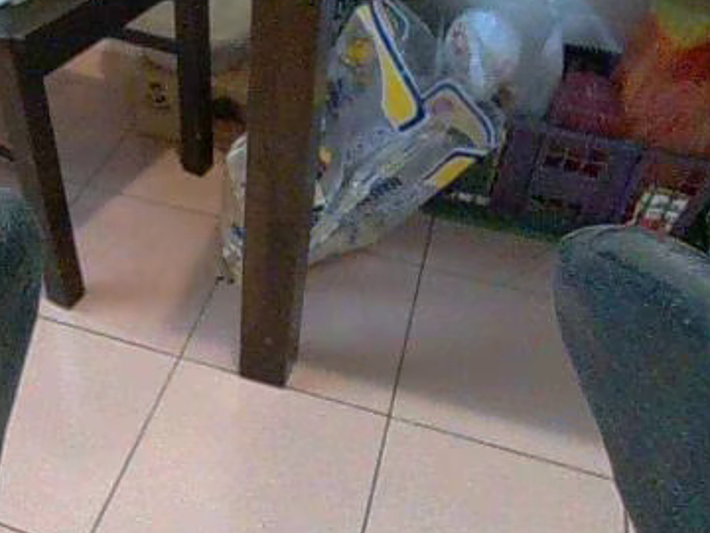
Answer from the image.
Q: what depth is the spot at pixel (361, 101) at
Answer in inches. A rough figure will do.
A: It's 40 inches away.
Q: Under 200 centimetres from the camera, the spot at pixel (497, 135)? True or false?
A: True
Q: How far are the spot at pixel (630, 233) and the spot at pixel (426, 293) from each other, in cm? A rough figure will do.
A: Close to 100 centimetres.
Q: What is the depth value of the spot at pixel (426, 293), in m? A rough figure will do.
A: 1.10 metres, roughly.
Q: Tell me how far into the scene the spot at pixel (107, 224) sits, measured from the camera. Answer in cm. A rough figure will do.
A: It's roughly 110 centimetres from the lens.
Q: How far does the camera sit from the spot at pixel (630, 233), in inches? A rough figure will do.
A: 4 inches.
